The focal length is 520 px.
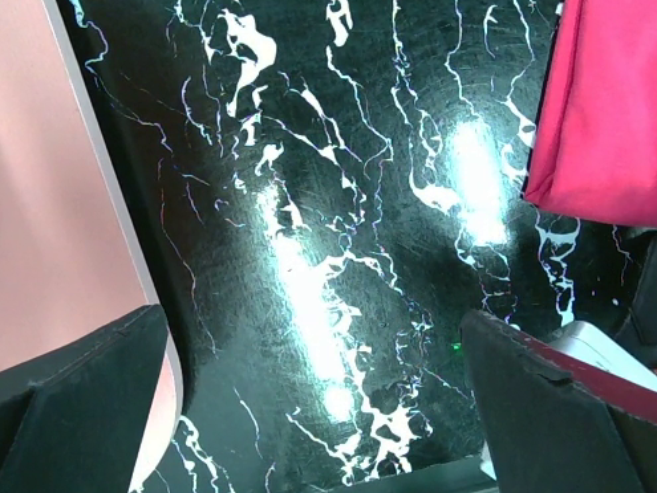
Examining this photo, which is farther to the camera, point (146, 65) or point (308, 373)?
point (308, 373)

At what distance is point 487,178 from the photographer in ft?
1.008

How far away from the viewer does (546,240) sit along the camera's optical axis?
0.314m

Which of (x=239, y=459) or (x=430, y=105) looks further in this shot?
(x=239, y=459)

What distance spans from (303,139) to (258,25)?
6.9 centimetres

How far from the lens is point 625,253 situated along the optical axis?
0.313 metres

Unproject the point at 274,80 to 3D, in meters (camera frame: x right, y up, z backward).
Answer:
(-0.032, 0.096, -0.300)

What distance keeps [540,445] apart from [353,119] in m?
0.234

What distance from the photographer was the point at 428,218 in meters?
0.313

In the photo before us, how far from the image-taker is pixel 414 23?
292 millimetres

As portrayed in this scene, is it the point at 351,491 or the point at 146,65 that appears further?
the point at 351,491

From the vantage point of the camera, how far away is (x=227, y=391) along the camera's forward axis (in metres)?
0.340

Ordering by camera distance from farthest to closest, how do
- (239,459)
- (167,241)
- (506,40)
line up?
(239,459) > (167,241) > (506,40)

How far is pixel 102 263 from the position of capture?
0.966 feet

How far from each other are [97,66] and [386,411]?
0.914 feet

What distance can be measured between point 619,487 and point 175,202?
284 mm

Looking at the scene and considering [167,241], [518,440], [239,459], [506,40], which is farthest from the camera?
[239,459]

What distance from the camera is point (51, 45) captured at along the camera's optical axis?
0.891 feet

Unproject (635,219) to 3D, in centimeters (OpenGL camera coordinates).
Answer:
(16.9, 1.5, -28.6)

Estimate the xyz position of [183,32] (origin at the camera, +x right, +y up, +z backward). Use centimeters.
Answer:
(-8.3, 12.3, -29.6)

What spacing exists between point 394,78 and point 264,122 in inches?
3.12

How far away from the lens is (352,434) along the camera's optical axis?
34.3 centimetres

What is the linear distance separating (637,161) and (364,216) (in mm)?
150
